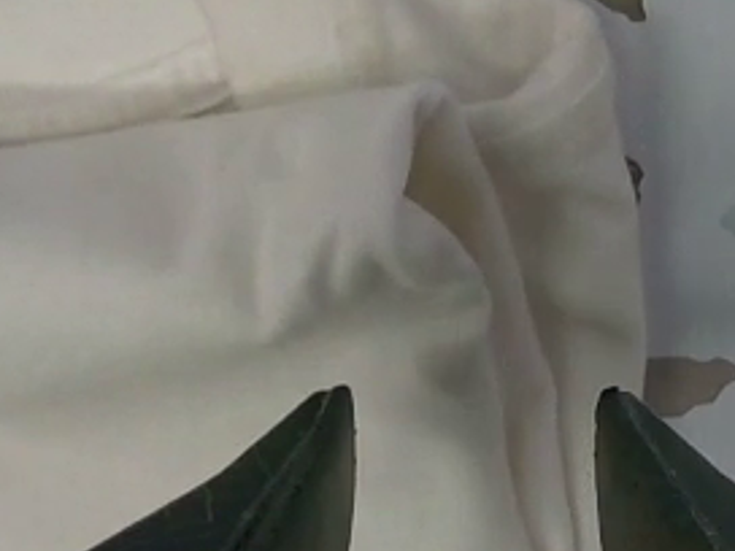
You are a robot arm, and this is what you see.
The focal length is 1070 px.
Prompt: Distance of the spot at <587, 306> from the lens?
Response: Its depth is about 161 millimetres.

Prompt: If you measured straight from the spot at <487, 98> to the spot at <666, 185> with a ruler, what would you get?
Response: About 31 millimetres, straight-line.

Prompt: What's the depth of the spot at <666, 185> in this frame?
Response: It's roughly 159 millimetres from the lens.

Prompt: From where this photo was taken, how far away is the spot at <520, 155>?
Response: Maybe 151 millimetres.

